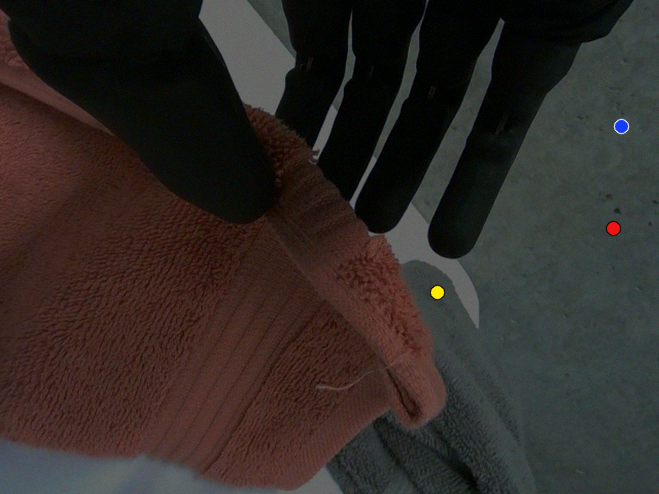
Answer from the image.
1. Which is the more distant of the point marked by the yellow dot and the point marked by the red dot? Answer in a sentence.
That would be the point marked by the red dot.
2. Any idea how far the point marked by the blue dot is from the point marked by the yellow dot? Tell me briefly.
Approximately 348 millimetres.
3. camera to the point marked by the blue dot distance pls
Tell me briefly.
Around 481 millimetres.
